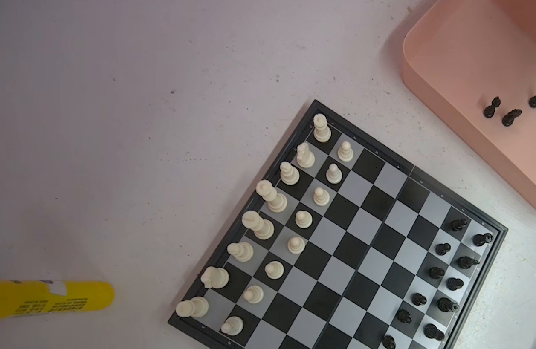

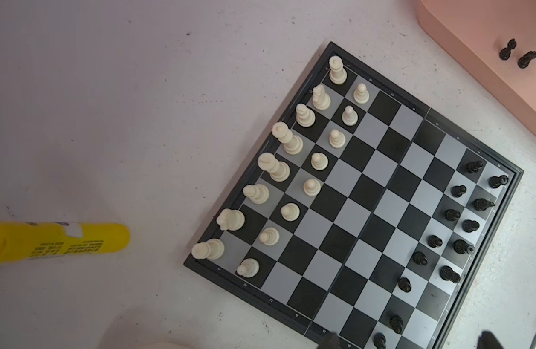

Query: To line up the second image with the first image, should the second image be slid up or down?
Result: down
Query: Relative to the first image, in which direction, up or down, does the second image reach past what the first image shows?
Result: down
